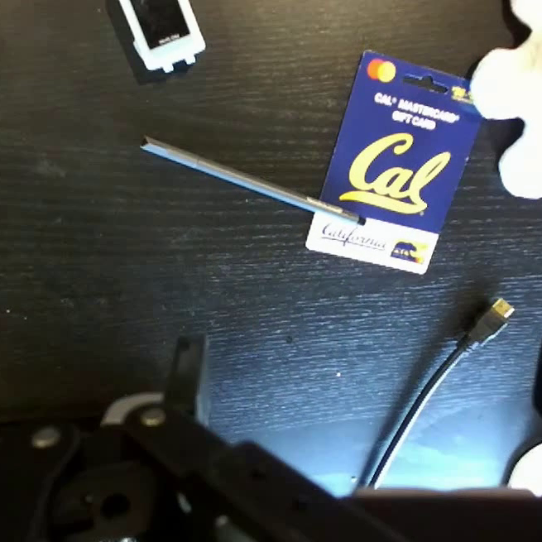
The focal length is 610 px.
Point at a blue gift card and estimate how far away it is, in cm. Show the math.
Location: (411, 118)
Opposite edges: (370, 262), (427, 68)
Size in pixels = sqrt((427 - 370)**2 + (262 - 68)**2) = 202 px
Physical size ~ 13.3 cm
Distance = focal length * physical size / size in pixels = 610 * 13.3 / 202 = 40.2 cm
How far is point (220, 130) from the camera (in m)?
0.391
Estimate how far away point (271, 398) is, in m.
0.480
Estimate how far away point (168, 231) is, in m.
0.415
